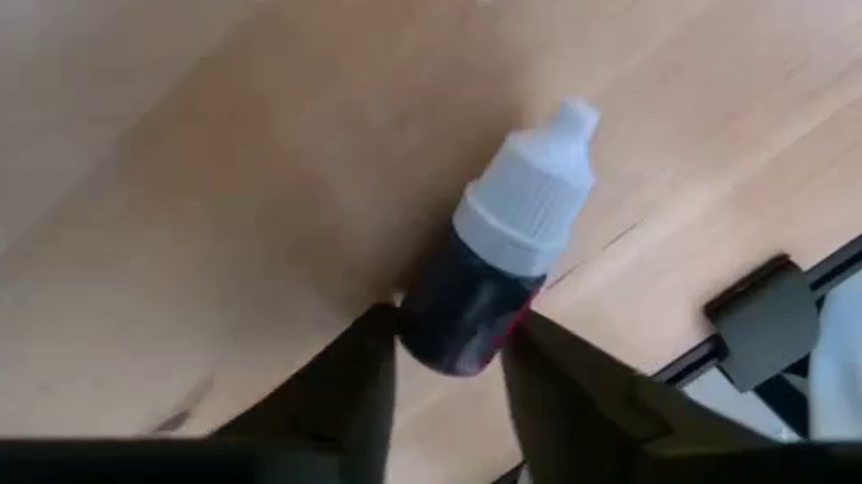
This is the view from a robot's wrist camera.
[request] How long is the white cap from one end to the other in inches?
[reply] That's around 1.0 in.
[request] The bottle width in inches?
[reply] I'd estimate 0.6 in.
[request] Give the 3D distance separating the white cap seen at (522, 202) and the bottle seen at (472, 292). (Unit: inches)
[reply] About 0.7 in apart.
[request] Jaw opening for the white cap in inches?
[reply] Approximately 0.6 in.
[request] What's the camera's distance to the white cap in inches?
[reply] 3.1 in from the camera.
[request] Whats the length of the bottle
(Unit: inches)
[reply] Around 1.9 in, longest side.
